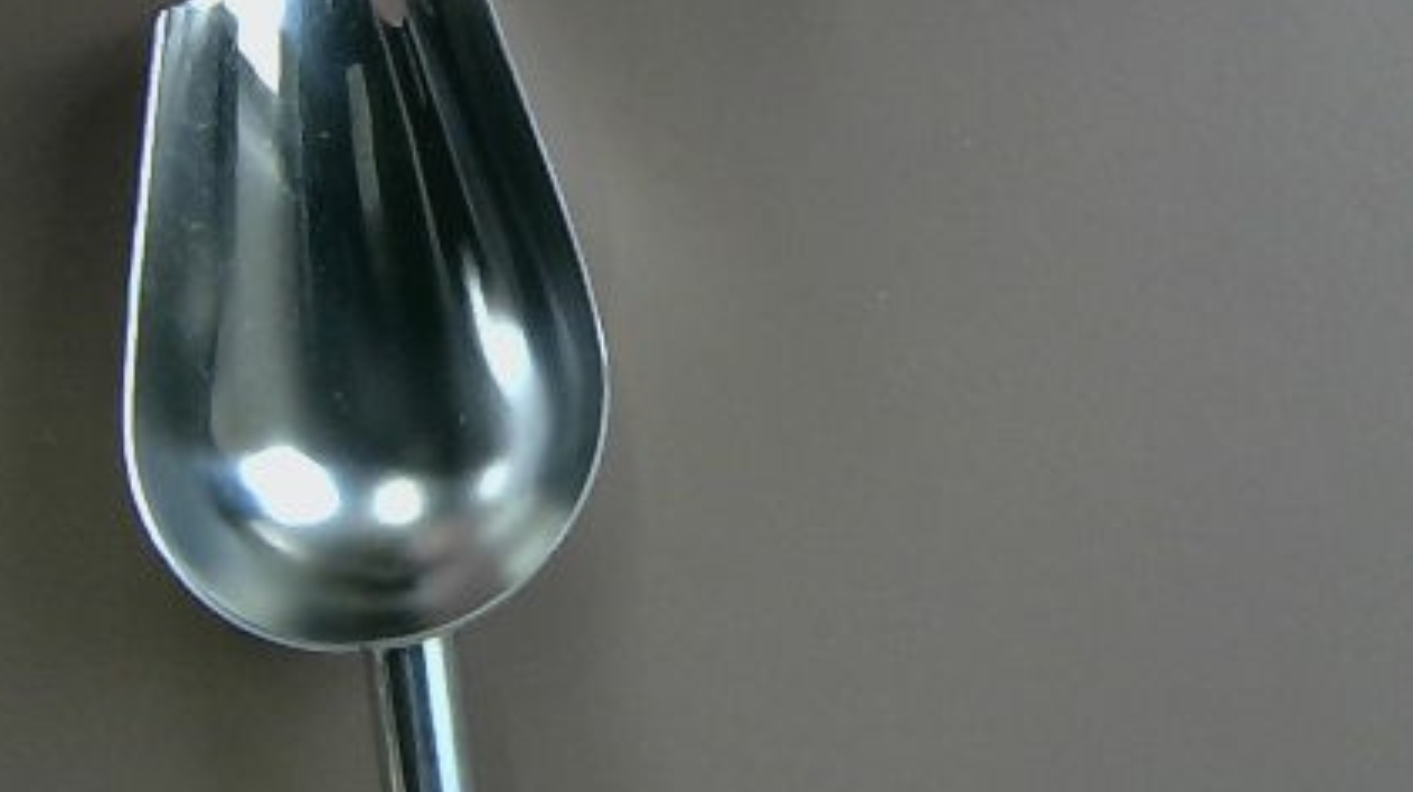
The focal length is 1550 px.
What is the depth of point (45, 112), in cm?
34.5
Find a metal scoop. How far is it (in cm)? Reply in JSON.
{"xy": [364, 370], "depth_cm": 32.2}
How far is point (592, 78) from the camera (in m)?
0.349
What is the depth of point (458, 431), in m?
0.321
